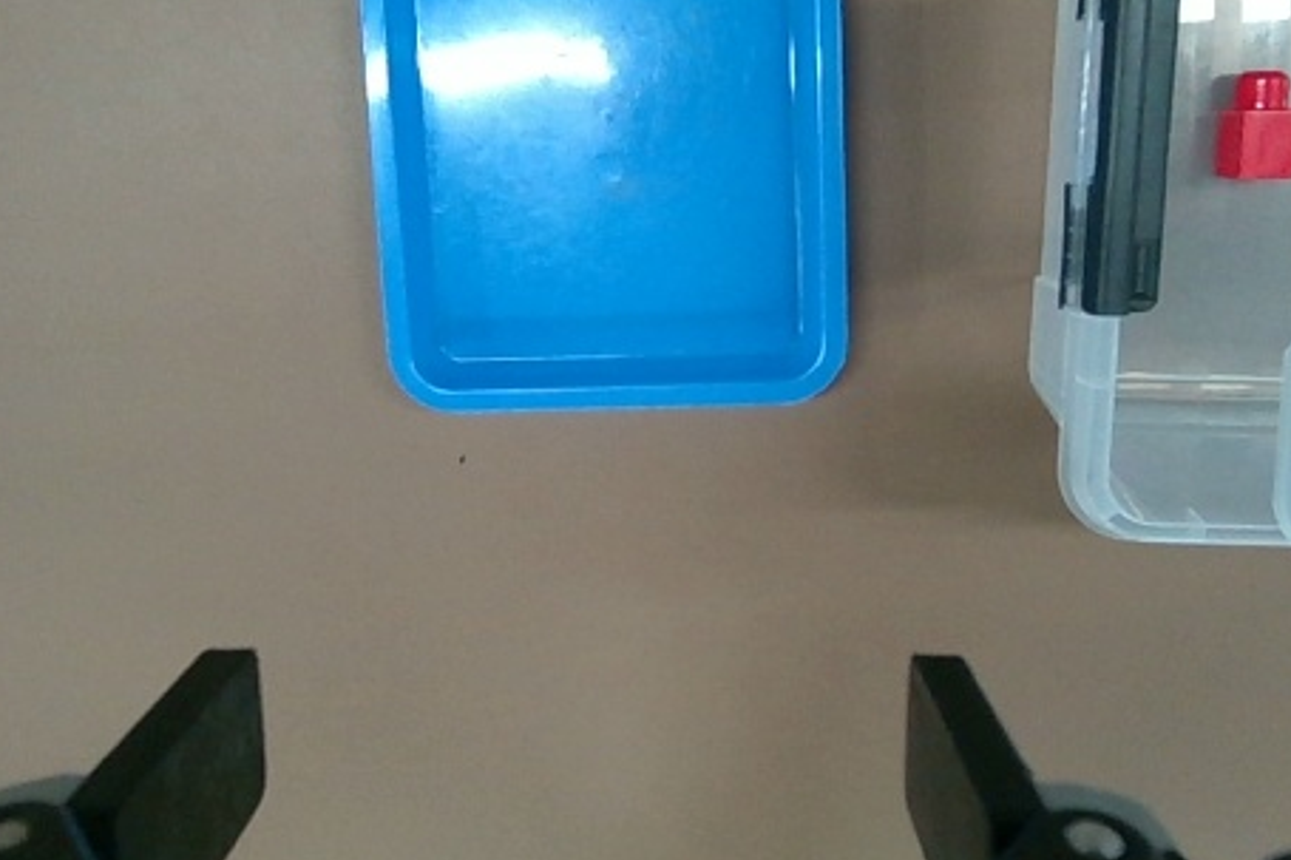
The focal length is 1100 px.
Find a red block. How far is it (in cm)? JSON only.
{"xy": [1255, 129], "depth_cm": 57.4}
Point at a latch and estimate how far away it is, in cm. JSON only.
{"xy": [1125, 97], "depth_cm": 45.0}
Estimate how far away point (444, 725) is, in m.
0.697
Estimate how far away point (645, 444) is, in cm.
66.0
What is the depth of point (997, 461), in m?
0.647
